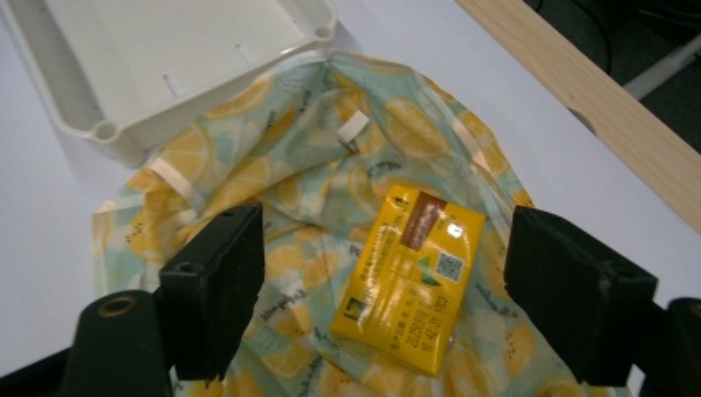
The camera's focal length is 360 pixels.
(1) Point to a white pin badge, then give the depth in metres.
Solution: I can't see the white pin badge here.
